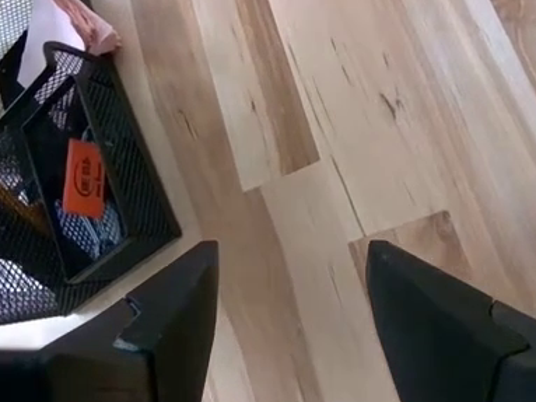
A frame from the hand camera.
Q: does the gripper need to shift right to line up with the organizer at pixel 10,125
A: no
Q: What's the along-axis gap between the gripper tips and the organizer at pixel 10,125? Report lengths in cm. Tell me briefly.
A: Close to 16.5 cm.
